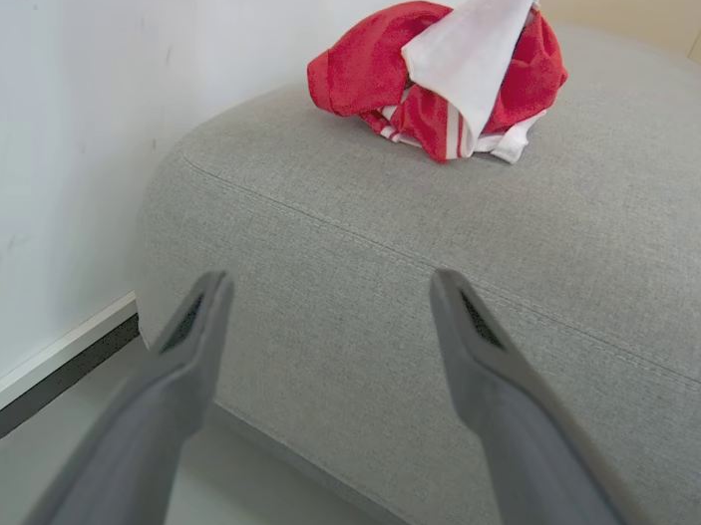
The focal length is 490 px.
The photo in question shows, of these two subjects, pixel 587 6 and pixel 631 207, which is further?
pixel 587 6

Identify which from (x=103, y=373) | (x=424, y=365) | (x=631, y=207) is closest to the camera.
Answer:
(x=424, y=365)

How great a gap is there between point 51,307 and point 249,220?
0.296 metres

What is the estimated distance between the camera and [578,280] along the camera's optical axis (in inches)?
12.34

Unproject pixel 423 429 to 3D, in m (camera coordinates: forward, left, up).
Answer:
(0.344, -0.050, -0.116)

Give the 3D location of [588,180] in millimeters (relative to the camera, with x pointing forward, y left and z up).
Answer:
(382, -183, 63)

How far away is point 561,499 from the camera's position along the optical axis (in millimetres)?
62

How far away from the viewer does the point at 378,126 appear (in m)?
0.396

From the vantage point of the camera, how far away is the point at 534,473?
65mm

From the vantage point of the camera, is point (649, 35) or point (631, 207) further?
point (649, 35)

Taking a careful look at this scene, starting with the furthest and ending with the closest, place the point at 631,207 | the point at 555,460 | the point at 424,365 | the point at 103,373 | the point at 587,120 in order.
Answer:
the point at 103,373 → the point at 587,120 → the point at 631,207 → the point at 424,365 → the point at 555,460

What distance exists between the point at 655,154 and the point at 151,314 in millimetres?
476

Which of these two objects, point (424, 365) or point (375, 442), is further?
point (375, 442)

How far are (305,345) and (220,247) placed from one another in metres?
0.099

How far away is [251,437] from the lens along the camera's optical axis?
19.24 inches

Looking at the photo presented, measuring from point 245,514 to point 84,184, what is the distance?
0.377 metres

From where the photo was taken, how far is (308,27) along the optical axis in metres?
0.732

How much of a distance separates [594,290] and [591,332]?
2.8cm

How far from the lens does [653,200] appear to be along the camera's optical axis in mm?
377

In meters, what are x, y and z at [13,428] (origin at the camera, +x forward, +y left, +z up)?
(0.509, 0.371, -0.185)

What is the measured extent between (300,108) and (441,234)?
0.190 meters

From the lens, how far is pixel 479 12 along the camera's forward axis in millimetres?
374

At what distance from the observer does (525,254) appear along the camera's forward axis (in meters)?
0.325
